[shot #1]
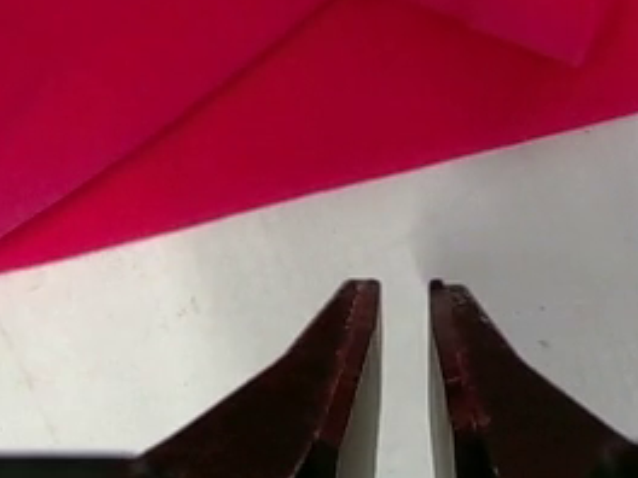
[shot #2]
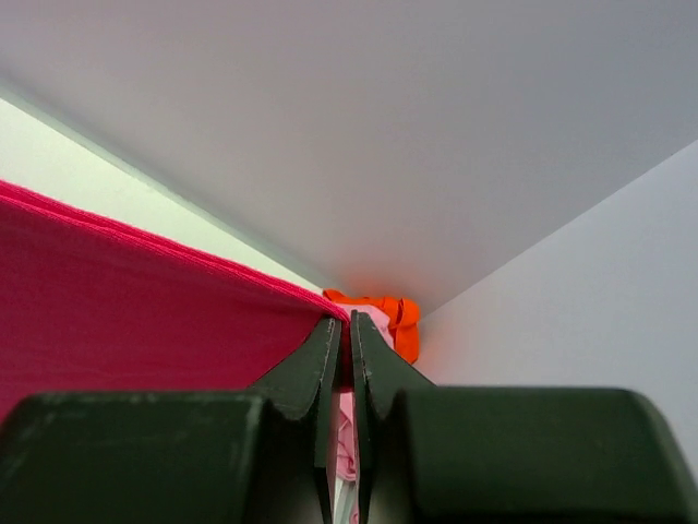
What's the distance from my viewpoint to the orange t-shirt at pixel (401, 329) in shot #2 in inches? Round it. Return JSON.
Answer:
{"result_in": 31}
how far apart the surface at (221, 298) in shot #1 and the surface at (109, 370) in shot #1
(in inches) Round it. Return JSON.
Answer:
{"result_in": 1}
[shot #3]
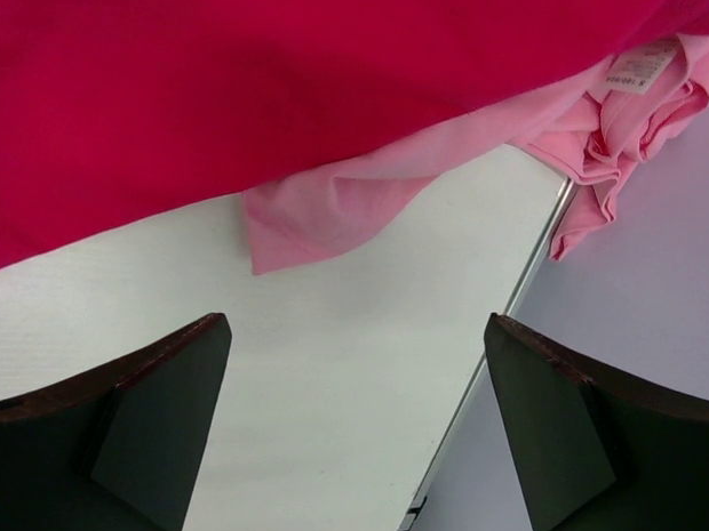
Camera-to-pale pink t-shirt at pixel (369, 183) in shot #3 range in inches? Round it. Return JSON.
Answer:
{"result_in": 9}
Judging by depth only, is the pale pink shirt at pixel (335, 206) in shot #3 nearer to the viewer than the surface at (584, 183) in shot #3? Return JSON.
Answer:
{"result": true}
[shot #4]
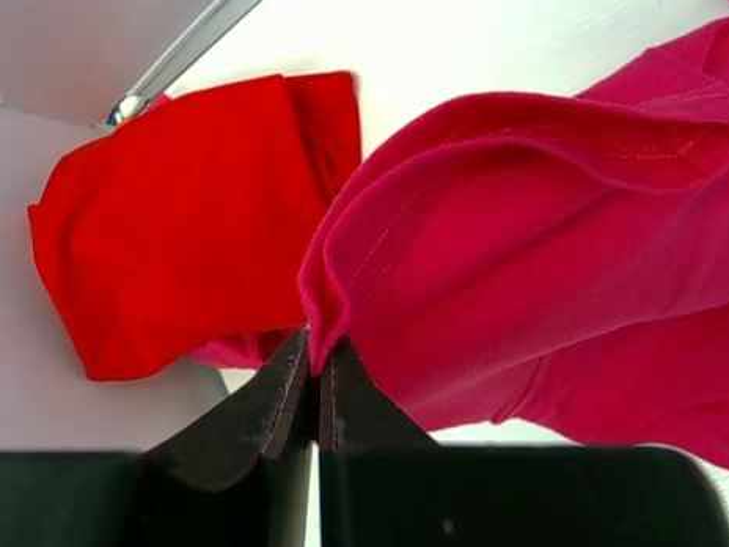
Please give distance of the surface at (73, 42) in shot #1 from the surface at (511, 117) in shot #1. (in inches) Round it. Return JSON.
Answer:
{"result_in": 3}
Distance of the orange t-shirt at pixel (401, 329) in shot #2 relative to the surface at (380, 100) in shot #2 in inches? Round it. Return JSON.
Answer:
{"result_in": 16}
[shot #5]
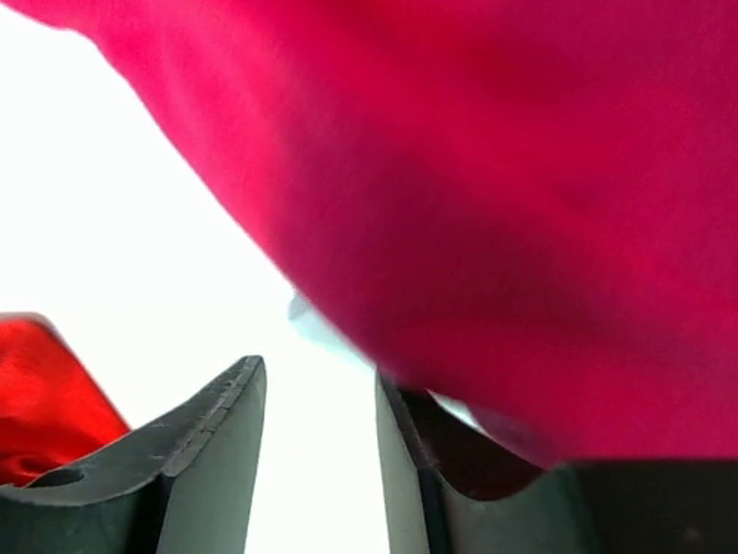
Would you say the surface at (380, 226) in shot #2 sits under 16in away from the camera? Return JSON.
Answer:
{"result": false}
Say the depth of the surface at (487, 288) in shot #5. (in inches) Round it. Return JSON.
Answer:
{"result_in": 5}
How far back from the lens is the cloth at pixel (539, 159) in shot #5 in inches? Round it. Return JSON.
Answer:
{"result_in": 4}
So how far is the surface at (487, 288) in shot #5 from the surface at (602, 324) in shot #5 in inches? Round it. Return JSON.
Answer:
{"result_in": 1}
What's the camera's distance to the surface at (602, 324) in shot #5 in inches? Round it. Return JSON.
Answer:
{"result_in": 5}
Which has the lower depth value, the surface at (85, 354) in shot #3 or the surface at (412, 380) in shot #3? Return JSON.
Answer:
{"result": "surface at (85, 354) in shot #3"}
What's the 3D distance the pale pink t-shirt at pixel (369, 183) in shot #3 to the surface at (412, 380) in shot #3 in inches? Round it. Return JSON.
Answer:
{"result_in": 6}
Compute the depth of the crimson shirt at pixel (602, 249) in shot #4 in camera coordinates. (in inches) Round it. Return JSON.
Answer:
{"result_in": 8}
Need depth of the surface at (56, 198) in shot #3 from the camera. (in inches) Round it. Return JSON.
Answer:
{"result_in": 7}
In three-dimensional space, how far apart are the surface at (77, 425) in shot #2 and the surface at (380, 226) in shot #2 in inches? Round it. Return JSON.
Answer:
{"result_in": 28}
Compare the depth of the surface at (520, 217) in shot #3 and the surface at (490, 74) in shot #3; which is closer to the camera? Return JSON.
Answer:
{"result": "surface at (490, 74) in shot #3"}
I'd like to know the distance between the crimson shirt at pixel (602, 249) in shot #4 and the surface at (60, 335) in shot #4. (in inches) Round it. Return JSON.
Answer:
{"result_in": 17}
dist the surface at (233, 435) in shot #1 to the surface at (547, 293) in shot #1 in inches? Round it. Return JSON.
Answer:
{"result_in": 4}
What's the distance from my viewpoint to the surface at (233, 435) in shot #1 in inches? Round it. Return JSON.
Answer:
{"result_in": 3}
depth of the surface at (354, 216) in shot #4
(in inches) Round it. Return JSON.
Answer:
{"result_in": 6}
